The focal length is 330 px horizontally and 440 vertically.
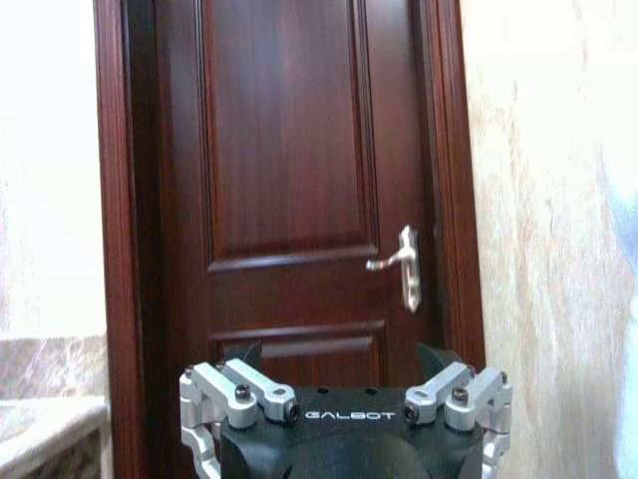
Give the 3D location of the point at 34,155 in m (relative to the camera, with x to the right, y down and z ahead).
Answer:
(-0.707, -0.163, 0.782)

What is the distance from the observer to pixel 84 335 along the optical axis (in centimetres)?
73.4

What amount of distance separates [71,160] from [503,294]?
100.1 centimetres

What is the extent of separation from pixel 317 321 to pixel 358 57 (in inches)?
19.55

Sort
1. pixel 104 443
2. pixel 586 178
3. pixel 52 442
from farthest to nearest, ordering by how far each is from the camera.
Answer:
pixel 104 443
pixel 586 178
pixel 52 442

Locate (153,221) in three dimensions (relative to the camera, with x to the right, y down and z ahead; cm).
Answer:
(-42.7, -4.4, 80.1)

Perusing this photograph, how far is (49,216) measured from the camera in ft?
2.527

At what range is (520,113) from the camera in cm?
66.2

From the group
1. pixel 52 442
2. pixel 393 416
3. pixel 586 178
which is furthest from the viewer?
pixel 586 178

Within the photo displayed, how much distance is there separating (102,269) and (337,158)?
1.921ft

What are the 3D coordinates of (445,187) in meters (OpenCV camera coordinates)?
(0.245, -0.088, 0.667)

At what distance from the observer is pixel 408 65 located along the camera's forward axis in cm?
78.3

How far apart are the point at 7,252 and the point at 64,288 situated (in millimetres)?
167

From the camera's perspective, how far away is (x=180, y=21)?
852 millimetres

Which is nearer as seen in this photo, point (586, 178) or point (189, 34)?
point (586, 178)

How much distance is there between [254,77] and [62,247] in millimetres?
553

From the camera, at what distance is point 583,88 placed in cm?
65.0

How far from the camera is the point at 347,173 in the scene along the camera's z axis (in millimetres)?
796

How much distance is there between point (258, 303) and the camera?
80.8 cm

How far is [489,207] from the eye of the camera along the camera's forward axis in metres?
0.663

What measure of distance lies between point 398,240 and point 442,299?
14.6cm

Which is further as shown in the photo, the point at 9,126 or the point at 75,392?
the point at 9,126
